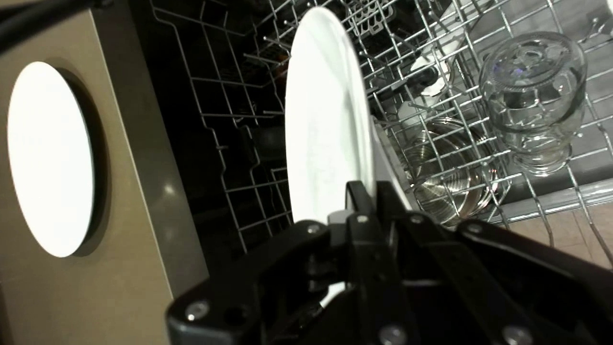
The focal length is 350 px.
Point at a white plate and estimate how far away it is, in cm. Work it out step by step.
Pixel: (50, 147)
Opposite edges: (36, 61), (66, 256)
Apparent size = sqrt((66 - 36)**2 + (256 - 61)**2) = 197 px
Physical size ~ 19.3 cm
Distance = focal length * physical size / apparent size = 350 * 19.3 / 197 = 34.3 cm
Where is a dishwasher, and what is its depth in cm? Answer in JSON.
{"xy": [216, 42], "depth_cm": 57.2}
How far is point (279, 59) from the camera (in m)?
0.610
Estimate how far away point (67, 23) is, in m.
0.338
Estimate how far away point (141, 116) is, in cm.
31.9
